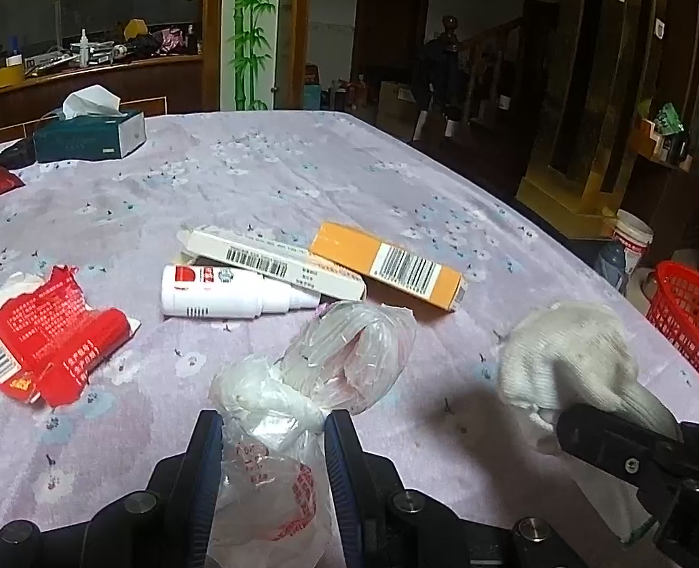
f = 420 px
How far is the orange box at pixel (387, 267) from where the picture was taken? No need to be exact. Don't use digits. Ten inches
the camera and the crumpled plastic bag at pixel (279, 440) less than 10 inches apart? Yep
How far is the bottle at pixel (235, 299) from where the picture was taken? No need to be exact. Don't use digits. Nine inches
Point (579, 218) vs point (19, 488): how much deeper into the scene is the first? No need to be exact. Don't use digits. Sixty-eight inches
